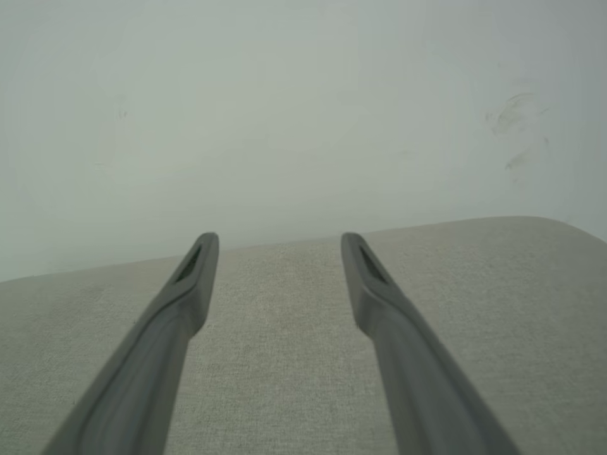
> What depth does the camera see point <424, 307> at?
31.8 cm.
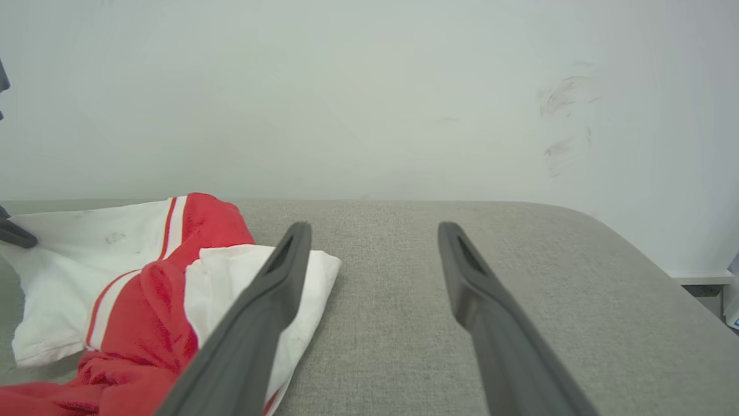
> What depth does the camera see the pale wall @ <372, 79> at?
53.6 cm.
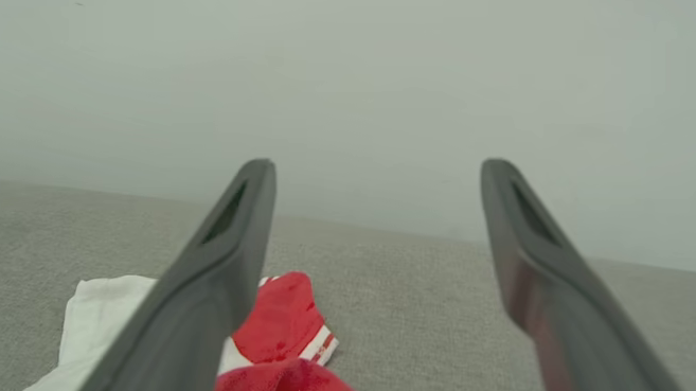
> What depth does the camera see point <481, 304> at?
38.5 cm.
